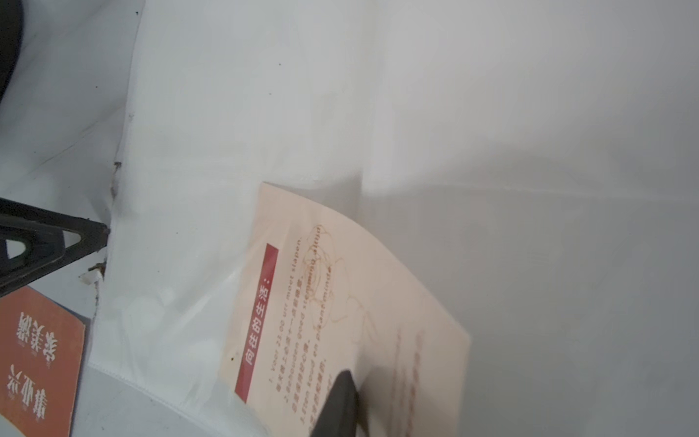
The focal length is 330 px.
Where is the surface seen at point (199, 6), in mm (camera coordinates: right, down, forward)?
(-93, -124, 209)

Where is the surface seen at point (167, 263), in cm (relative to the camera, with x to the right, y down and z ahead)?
(-10.6, 2.4, 20.7)

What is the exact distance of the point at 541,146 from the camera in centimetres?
10.9

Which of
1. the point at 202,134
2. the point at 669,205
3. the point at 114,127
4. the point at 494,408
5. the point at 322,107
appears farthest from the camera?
the point at 114,127

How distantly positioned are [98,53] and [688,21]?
14.19 inches

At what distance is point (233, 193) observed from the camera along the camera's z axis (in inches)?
7.11

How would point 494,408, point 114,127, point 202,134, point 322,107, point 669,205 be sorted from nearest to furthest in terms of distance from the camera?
point 669,205
point 494,408
point 322,107
point 202,134
point 114,127

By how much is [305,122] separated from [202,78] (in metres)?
0.087

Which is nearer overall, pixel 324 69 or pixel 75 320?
pixel 324 69

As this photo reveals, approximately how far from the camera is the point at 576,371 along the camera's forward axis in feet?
0.337

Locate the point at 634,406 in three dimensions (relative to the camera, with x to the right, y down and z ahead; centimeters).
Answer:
(8.7, 5.3, 9.5)

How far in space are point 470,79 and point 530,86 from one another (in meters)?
0.022

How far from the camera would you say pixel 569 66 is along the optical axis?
0.348 feet

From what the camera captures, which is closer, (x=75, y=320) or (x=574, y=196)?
(x=574, y=196)

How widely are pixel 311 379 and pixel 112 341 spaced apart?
0.169 metres

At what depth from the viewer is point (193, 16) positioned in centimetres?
21.2

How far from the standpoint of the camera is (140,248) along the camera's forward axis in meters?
0.223

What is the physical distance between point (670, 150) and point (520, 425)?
9.6cm

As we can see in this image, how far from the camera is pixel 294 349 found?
0.145 metres

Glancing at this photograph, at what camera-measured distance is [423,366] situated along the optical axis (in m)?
0.069

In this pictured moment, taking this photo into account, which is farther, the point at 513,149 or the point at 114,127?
the point at 114,127

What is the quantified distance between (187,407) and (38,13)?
0.380 meters

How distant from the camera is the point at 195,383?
19.2 cm
